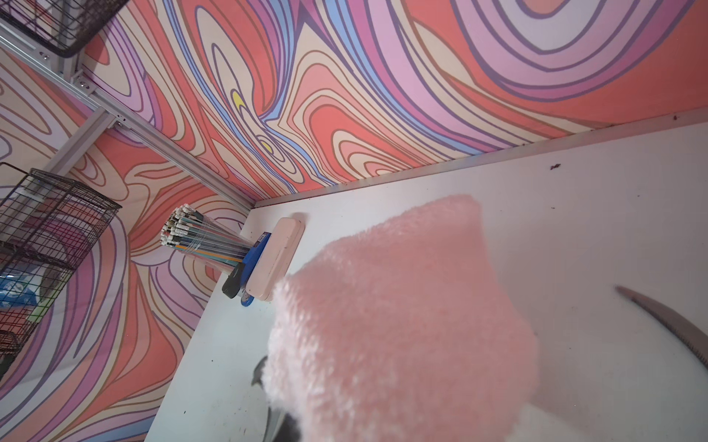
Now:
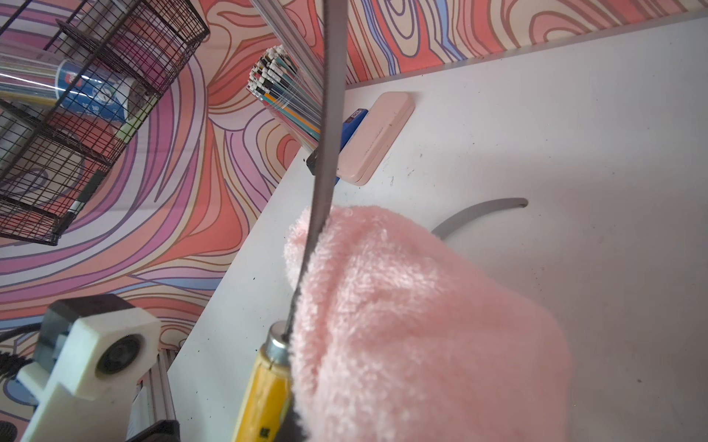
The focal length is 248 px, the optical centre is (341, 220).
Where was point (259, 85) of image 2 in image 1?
[169, 241]
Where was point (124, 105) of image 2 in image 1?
[36, 292]
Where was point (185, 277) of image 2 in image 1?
[113, 427]
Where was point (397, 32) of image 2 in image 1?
[285, 170]
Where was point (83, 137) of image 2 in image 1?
out of view
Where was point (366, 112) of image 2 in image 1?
[269, 235]
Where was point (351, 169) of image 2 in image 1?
[260, 290]
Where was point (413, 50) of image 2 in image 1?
[301, 180]
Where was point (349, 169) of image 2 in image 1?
[258, 290]
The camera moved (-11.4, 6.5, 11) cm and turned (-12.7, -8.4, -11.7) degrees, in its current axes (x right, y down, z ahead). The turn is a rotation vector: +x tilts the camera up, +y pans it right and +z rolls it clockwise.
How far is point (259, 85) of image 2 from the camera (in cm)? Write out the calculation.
Match in image 1: (169, 241)
Lens distortion: small, but non-square pixels can throw off triangulation
Depth ≈ 37.7 cm
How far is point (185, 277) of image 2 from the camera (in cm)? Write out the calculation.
Match in image 1: (113, 427)
Lens distortion: small, but non-square pixels can throw off triangulation
Depth ≈ 57.0 cm
